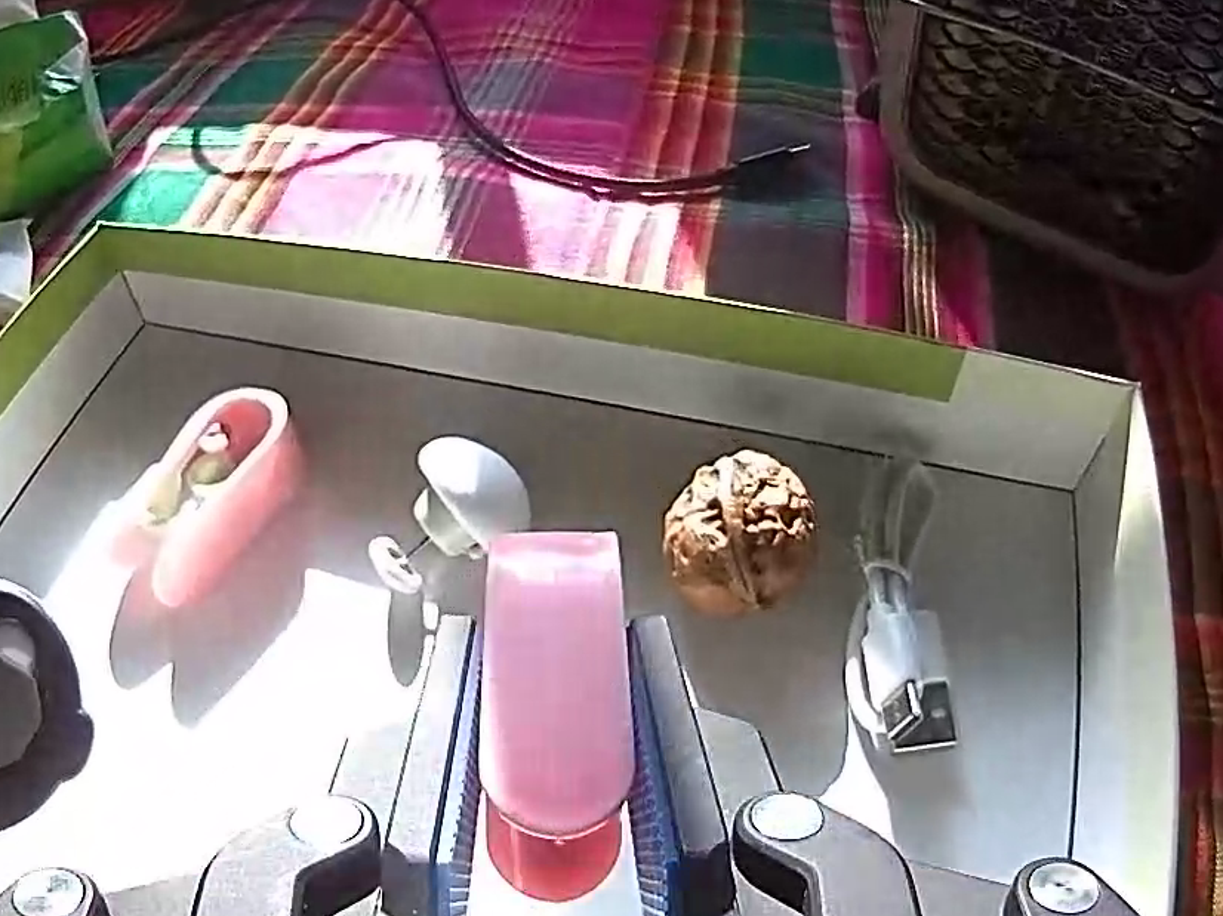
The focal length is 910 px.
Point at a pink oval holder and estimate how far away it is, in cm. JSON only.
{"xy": [560, 749], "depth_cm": 9.8}
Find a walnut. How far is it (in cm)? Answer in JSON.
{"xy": [741, 534], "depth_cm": 15.0}
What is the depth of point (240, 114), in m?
0.303
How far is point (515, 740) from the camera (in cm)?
9.9
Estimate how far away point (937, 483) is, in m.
0.178
